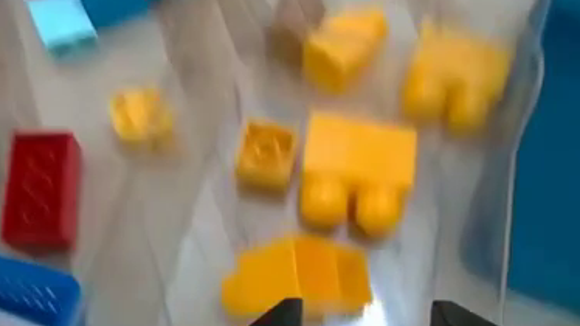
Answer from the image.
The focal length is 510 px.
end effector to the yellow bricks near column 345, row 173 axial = 17.9cm.
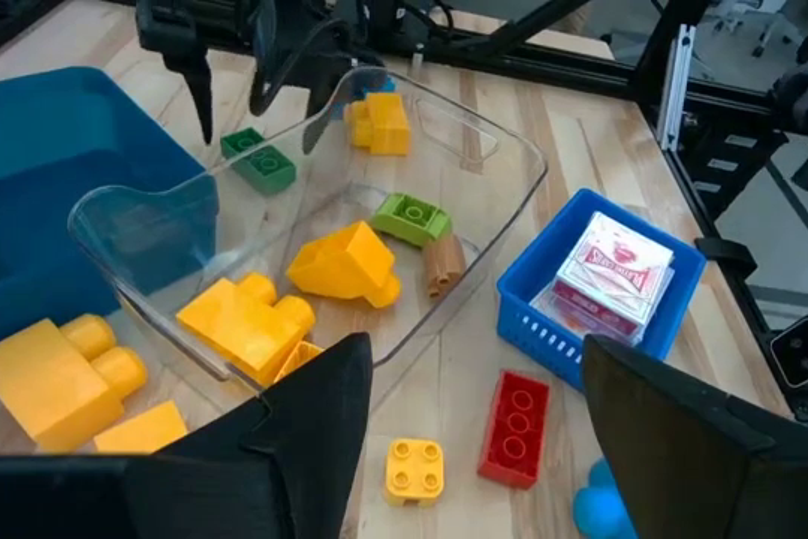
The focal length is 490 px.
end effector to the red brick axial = 15.7cm.
